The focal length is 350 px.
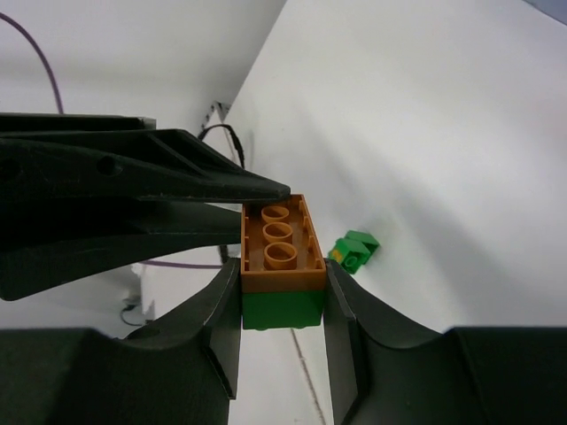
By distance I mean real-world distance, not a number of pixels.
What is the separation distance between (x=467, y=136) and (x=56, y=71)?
2.638 ft

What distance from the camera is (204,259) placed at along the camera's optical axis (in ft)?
2.443

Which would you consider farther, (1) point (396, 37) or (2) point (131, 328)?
(2) point (131, 328)

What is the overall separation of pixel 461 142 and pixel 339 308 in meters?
0.290

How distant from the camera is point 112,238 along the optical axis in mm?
149

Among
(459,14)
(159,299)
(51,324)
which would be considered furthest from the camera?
(51,324)

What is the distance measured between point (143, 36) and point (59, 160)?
72.7cm

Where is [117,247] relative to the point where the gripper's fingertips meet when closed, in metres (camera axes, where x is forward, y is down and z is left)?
(0.003, -0.008, 0.073)

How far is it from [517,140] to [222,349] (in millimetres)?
302

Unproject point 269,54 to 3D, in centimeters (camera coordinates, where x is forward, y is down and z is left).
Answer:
(67.9, -31.8, 3.9)

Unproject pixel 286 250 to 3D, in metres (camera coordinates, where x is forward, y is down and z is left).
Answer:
(0.140, 0.013, 0.001)

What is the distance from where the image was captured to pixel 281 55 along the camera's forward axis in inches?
25.23

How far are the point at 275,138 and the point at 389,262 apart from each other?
1.064ft

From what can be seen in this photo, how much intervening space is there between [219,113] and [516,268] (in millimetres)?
719

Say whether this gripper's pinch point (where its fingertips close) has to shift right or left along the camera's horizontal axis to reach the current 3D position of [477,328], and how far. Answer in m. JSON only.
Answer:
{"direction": "right", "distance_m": 0.022}

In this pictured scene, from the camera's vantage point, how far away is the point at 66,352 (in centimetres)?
3.3

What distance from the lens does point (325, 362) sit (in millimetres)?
418

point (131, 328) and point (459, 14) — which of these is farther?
point (131, 328)

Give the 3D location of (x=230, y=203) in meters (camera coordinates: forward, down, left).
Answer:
(0.162, -0.006, 0.027)

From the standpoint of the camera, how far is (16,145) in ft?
0.389

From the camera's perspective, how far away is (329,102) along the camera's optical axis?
501 mm

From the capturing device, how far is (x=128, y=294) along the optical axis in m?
1.359

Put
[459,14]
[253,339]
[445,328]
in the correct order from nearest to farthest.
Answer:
[445,328] → [459,14] → [253,339]

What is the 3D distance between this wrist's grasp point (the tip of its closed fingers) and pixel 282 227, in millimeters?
18

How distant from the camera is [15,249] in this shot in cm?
12.9

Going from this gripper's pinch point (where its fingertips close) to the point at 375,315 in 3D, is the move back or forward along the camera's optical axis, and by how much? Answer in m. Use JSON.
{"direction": "back", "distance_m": 0.063}

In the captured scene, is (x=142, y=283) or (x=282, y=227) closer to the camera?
(x=282, y=227)
